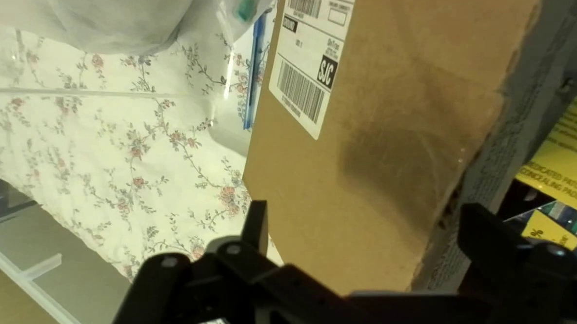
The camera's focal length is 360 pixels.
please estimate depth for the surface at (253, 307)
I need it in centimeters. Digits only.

9.7

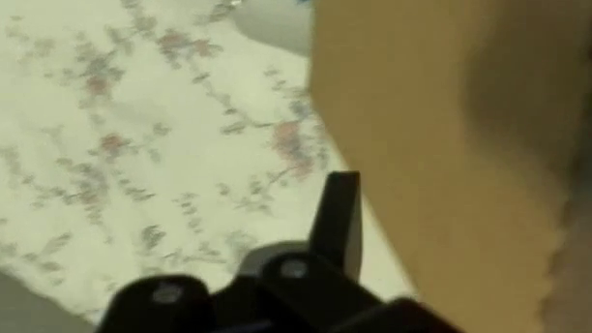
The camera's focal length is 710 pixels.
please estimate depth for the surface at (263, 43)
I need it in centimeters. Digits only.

48.3

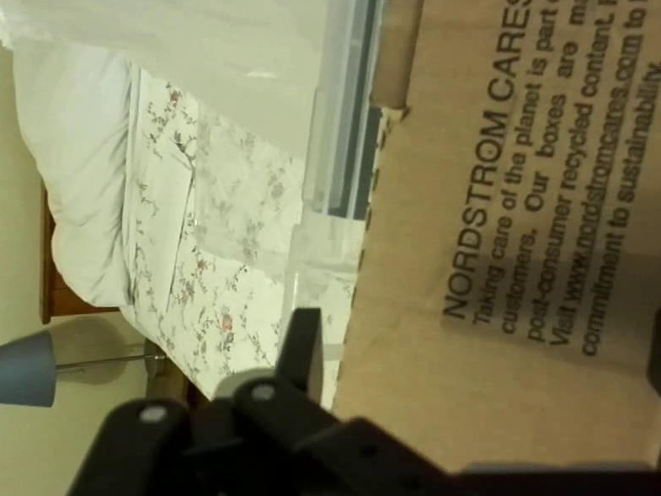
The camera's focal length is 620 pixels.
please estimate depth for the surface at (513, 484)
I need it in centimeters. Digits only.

9.1

